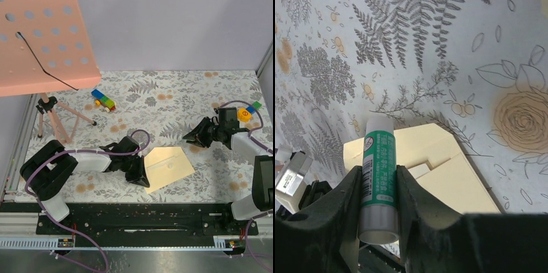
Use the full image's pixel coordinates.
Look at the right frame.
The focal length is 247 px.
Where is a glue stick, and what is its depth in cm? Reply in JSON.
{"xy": [379, 170], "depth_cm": 12.6}
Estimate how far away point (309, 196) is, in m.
0.32
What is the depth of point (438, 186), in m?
0.24
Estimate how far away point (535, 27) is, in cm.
12.6
